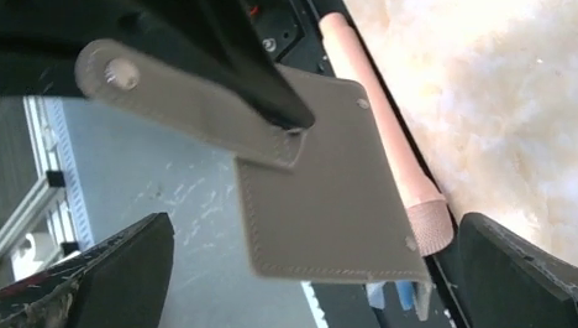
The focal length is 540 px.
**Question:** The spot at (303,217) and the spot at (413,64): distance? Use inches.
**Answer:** ~10.9 inches

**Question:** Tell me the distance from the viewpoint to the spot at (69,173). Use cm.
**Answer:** About 83.0 centimetres from the camera.

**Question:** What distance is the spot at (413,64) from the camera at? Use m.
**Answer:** 0.431 metres.

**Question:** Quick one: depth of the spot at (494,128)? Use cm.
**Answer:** 38.1 centimetres.

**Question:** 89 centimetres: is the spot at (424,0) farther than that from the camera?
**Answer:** no

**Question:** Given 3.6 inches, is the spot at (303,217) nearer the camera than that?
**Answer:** no

